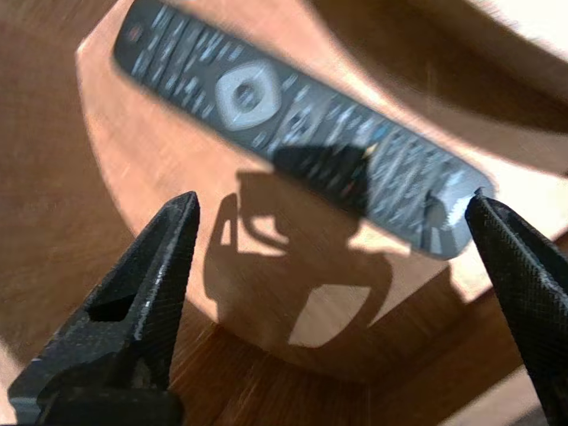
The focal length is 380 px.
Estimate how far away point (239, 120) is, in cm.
20.1
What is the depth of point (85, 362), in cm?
6.6
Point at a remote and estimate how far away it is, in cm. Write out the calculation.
Location: (296, 124)
Edges: (275, 168), (323, 84)
Size in the image = √((323 - 275)² + (168 - 84)²) = 97 px
Real size ≈ 4.9 cm
Depth = focal length · real size / size in the image = 380 · 4.9 / 97 = 19.2 cm
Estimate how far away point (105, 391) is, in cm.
5.9
